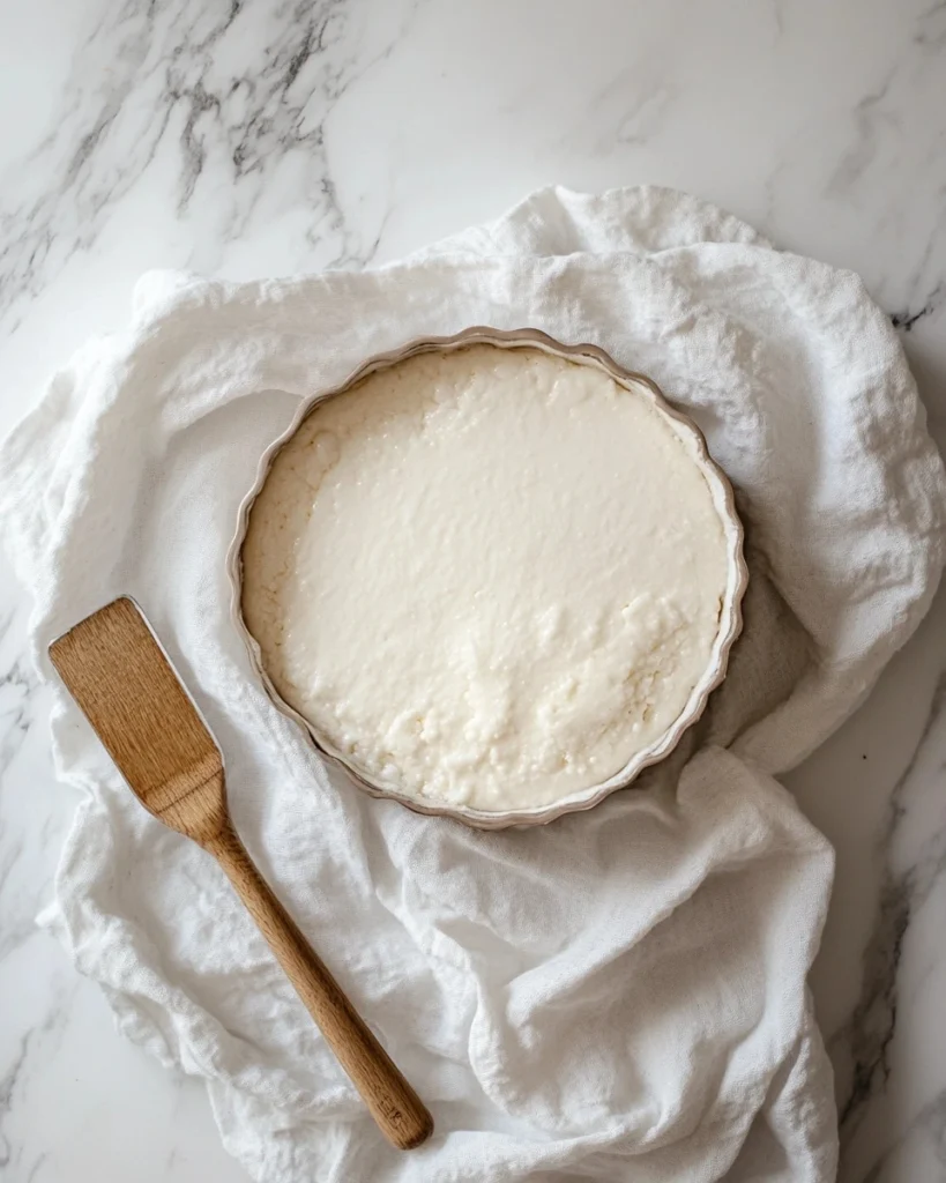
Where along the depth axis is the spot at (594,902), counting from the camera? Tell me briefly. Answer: I'd estimate 0.895 m.
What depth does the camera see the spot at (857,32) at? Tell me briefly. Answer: About 0.921 m.
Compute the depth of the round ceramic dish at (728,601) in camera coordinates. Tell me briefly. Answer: The round ceramic dish at (728,601) sits about 0.838 m away.
